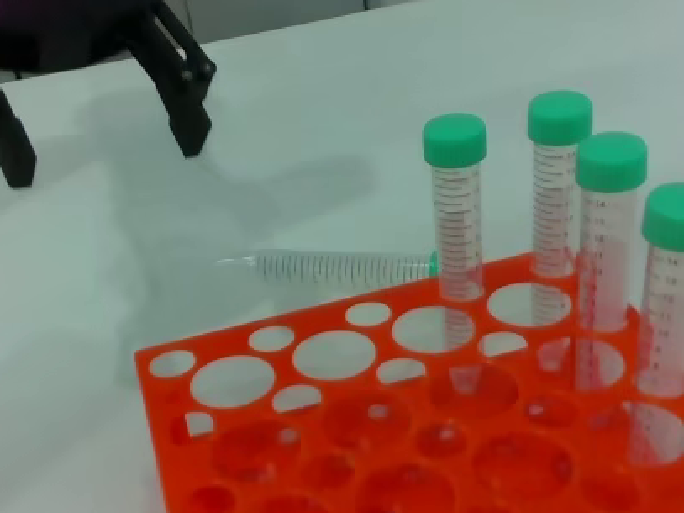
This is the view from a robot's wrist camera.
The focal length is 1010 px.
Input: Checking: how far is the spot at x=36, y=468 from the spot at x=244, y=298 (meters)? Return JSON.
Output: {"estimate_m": 0.136}
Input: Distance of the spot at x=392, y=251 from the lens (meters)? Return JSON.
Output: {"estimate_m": 0.528}
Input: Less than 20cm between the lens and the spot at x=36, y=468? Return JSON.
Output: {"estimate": false}
